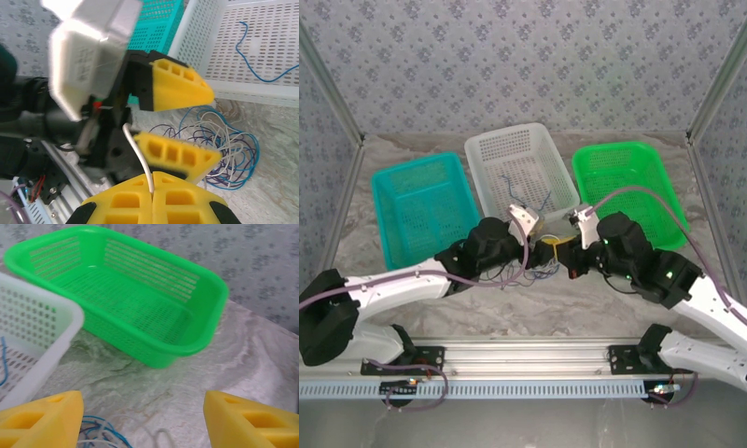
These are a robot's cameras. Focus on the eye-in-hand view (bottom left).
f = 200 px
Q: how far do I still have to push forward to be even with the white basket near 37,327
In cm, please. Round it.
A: The white basket near 37,327 is 19 cm ahead.
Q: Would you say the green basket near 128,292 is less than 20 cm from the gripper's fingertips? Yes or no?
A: No.
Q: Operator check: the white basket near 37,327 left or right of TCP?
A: Left!
